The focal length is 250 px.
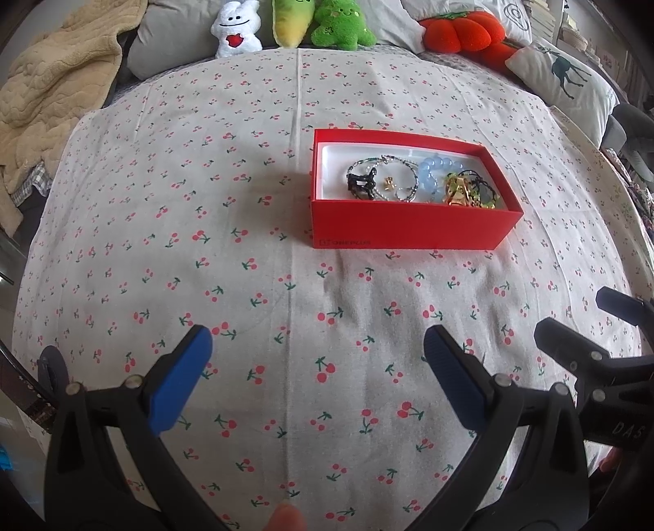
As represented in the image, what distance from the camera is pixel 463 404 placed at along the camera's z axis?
0.066 meters

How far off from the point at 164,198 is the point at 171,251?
7.7 cm

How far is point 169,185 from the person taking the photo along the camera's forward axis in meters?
0.242

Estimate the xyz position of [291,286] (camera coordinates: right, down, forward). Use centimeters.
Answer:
(-1.8, 2.2, 18.4)

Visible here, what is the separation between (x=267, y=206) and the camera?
22.0cm

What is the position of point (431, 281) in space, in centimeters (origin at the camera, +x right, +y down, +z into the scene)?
(9.2, 1.9, 18.5)

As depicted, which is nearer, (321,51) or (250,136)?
(250,136)

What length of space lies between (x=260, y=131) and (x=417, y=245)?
0.225 metres

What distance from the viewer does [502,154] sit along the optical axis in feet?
0.898

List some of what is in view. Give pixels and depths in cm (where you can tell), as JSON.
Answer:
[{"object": "black clip", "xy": [360, 184], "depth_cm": 18.3}, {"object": "blue bead bracelet", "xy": [439, 169]}]

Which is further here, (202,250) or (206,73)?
(206,73)

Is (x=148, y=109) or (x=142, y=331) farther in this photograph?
(x=148, y=109)

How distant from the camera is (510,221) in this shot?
0.163 meters

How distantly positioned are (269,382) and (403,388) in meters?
0.090

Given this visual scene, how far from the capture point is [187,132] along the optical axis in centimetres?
28.7

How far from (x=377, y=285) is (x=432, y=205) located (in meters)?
0.072

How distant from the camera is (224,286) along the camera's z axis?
7.13 inches

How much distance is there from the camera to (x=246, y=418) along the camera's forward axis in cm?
13.4
